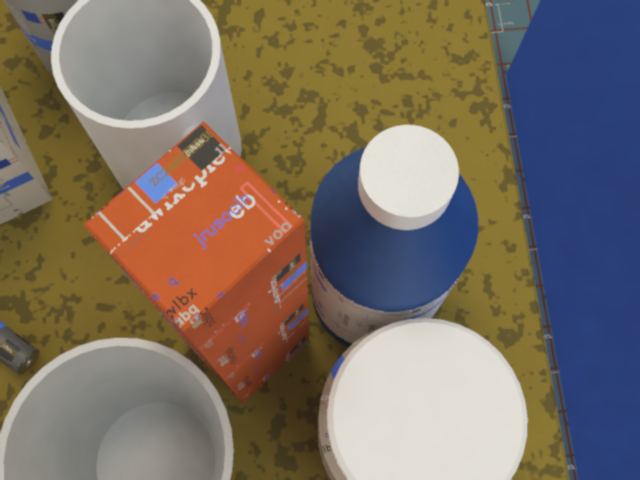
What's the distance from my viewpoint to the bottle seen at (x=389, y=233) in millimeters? Roughly 271 mm.
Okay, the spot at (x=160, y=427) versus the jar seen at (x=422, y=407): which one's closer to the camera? The jar seen at (x=422, y=407).
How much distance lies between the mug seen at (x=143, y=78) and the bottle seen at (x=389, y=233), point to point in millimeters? Roughly 198 mm.
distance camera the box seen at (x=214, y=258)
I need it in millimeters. Roughly 220 mm.
